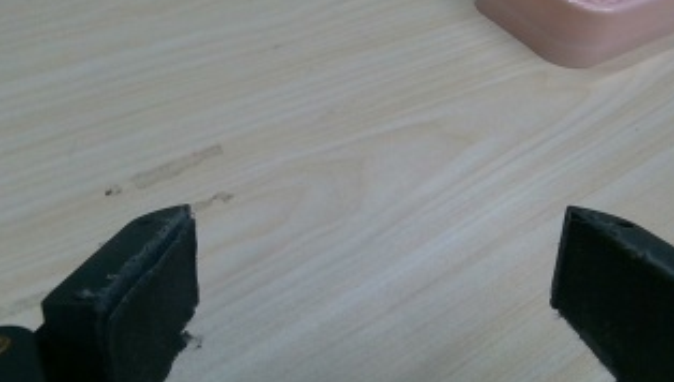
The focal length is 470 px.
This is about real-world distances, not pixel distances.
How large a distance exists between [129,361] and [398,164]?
15.6cm

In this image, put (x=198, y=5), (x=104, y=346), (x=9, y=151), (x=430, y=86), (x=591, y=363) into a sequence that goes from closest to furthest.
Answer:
(x=104, y=346), (x=591, y=363), (x=9, y=151), (x=430, y=86), (x=198, y=5)

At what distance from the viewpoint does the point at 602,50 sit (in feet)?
0.833

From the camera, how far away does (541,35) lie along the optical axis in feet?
0.851

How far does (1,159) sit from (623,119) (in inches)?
11.49

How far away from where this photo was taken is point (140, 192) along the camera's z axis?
0.191 metres

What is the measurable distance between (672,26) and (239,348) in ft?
0.998

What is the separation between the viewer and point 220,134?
214 millimetres

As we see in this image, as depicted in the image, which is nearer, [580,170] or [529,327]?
[529,327]

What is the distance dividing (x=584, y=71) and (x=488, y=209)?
12.1 cm

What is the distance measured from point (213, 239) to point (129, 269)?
110 millimetres

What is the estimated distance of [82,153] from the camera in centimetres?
20.3

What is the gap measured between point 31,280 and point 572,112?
0.250 m

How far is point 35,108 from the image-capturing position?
0.217m

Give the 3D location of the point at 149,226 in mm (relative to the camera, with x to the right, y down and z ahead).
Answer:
(-34, 6, 85)

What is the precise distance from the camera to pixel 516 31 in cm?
27.2

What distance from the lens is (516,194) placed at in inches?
7.92

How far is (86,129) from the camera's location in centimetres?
21.1

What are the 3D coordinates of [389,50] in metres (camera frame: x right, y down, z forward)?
(0.029, -0.078, 0.260)

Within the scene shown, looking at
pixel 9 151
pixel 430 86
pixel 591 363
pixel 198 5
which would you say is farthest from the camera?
pixel 198 5

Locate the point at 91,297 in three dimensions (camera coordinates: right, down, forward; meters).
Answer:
(-0.034, 0.015, 0.063)

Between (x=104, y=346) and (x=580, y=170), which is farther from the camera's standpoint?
(x=580, y=170)

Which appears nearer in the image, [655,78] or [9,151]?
[9,151]
